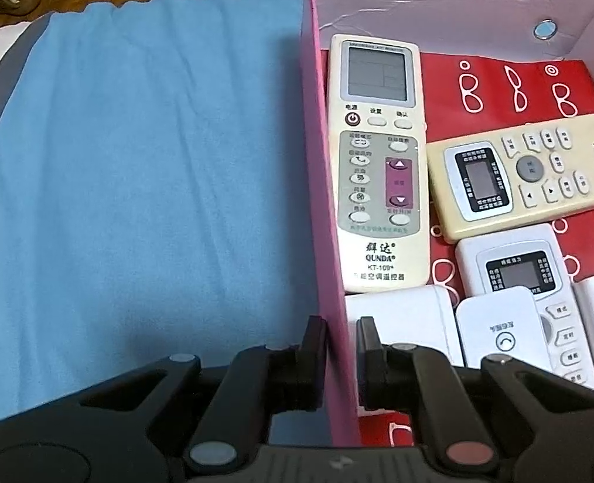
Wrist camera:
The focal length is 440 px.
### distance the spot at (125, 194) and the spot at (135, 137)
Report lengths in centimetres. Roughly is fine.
4 cm

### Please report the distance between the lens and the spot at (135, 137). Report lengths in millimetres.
248 mm

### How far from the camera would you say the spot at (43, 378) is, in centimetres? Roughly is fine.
20 cm

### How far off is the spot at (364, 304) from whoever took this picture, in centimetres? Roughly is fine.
18 cm

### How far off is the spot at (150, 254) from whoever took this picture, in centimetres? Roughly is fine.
22 cm

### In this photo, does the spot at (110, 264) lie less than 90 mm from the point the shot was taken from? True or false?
False

